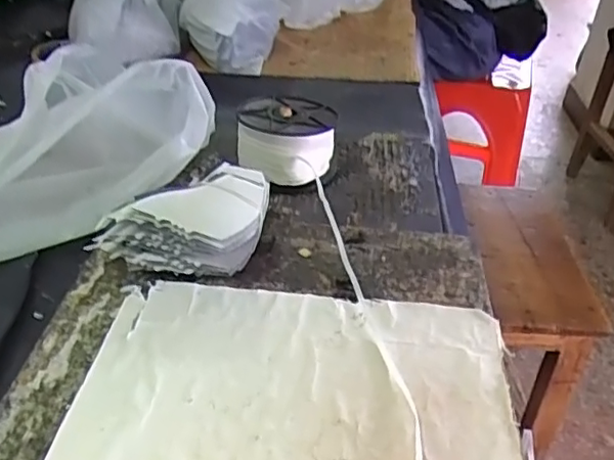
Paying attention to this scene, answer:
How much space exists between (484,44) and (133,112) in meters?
1.084

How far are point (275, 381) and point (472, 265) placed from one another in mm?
189

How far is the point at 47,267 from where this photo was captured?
0.483 m

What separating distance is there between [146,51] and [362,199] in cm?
41.0

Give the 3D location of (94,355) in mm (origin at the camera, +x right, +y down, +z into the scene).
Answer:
(-134, 79, 395)

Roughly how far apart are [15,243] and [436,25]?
3.588ft

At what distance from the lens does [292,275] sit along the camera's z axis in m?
0.466

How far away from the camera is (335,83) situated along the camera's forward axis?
83.1 centimetres

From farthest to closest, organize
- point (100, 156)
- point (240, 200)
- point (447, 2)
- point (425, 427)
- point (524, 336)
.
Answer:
point (447, 2) > point (524, 336) > point (100, 156) > point (240, 200) > point (425, 427)

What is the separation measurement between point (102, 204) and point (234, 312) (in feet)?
0.513

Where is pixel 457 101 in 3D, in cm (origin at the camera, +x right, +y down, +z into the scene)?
(34.5, -29.3, 143.3)

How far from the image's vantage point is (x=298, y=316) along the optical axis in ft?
1.401

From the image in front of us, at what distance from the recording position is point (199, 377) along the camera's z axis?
38.1 cm

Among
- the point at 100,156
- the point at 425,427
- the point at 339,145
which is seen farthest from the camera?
the point at 339,145

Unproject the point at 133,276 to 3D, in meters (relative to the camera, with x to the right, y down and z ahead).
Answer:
(-0.126, 0.034, 0.454)

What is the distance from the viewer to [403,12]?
1023 mm

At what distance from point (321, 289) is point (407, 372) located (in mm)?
94

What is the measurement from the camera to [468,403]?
37.3cm

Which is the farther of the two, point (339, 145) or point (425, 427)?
point (339, 145)

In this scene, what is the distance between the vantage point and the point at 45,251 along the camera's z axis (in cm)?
49.1

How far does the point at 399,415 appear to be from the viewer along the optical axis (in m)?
0.365

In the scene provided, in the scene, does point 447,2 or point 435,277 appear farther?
point 447,2

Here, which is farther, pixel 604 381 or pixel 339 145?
pixel 604 381
